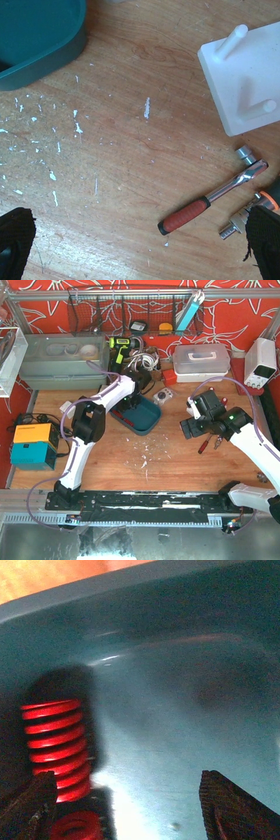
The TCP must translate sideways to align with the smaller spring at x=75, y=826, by 31 mm to the left.
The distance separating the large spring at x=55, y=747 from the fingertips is 41 mm.
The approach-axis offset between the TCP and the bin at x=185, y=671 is 49 mm.
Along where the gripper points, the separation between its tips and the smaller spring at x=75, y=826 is 16 mm.
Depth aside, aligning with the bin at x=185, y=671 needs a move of 32 mm to the right and 33 mm up.
